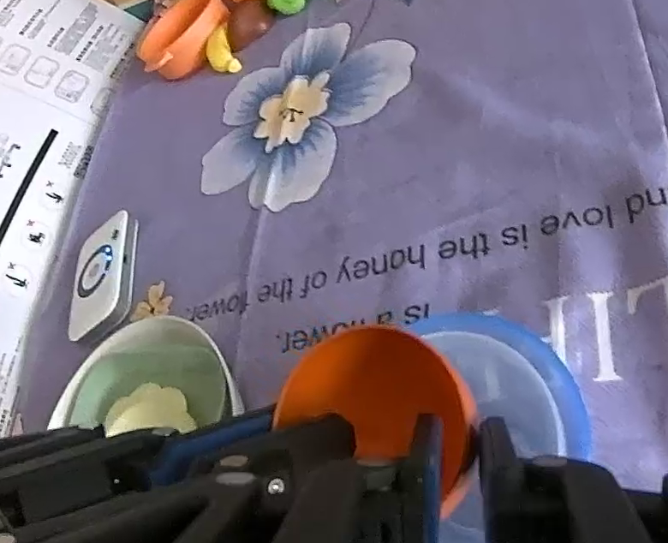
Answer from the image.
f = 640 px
Along the camera's viewing axis, the spot at pixel (641, 438) is 20.2 cm out.
Along the camera's viewing axis, the spot at pixel (309, 224) is 35.8 cm out.
Along the camera's viewing axis, the spot at pixel (245, 142) is 44.4 cm out.
Along the camera's viewing axis, the spot at pixel (515, 353) is 20.1 cm out.
Along the camera's viewing axis, the spot at pixel (283, 243) is 36.2 cm out.
Along the camera's viewing axis, the spot at pixel (557, 422) is 18.3 cm out.
